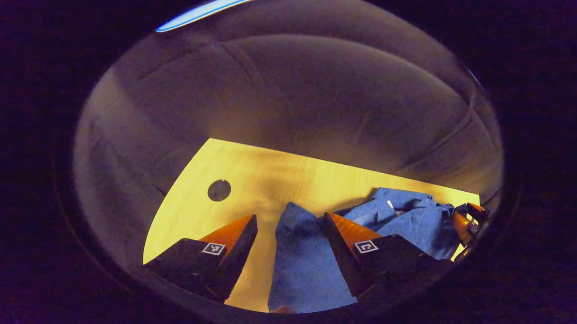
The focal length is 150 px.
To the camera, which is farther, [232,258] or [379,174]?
[379,174]

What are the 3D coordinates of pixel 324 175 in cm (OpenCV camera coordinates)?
(7.8, 2.2, 30.0)

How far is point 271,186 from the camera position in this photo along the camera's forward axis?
0.964 ft

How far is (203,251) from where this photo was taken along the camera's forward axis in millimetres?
62

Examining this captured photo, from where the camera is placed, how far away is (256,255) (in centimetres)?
21.3

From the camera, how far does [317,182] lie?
293 millimetres

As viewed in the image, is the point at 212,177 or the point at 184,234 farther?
the point at 212,177

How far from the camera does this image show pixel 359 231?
101 millimetres

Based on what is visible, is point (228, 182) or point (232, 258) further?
point (228, 182)

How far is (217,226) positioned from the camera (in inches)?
9.52

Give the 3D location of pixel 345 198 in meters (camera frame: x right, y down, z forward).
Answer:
(0.115, 0.073, 0.268)

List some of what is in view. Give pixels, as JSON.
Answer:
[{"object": "blue knit garment", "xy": [307, 265]}, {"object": "yellow wooden table", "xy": [252, 171]}]

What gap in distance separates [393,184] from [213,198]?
0.415 m

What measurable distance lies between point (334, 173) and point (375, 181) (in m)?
0.100

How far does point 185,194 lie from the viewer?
283 mm

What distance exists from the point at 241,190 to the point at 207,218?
10.5 cm

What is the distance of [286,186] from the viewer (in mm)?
293

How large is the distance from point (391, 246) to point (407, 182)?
32.7 cm
